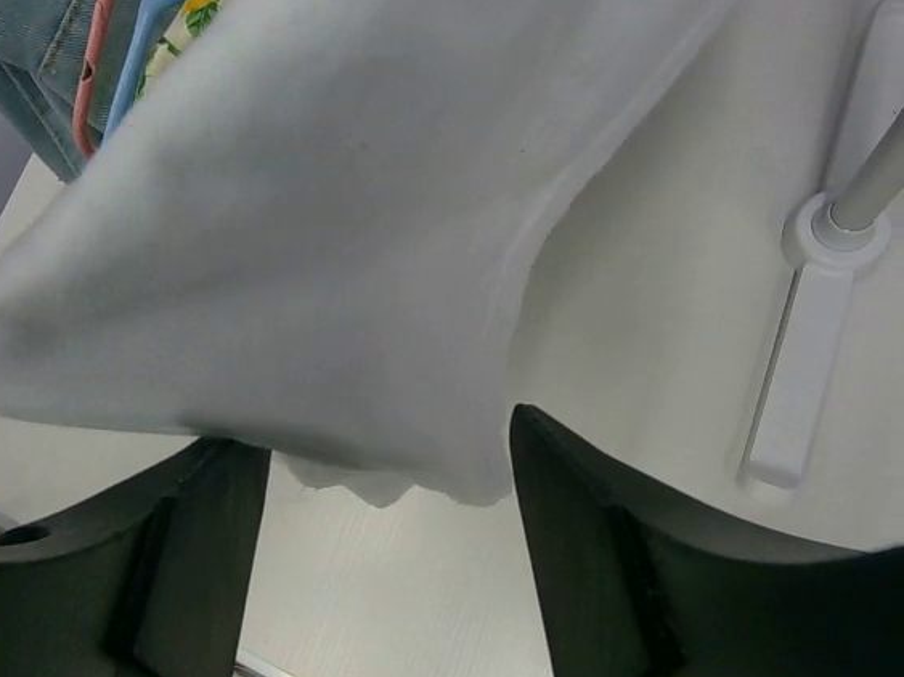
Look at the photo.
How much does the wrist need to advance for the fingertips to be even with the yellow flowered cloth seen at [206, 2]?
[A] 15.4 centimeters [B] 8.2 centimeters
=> A
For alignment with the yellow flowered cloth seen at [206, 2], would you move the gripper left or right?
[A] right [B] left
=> B
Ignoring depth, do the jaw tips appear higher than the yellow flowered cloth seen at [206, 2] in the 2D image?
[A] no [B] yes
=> A
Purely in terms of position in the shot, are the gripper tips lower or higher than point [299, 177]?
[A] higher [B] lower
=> B
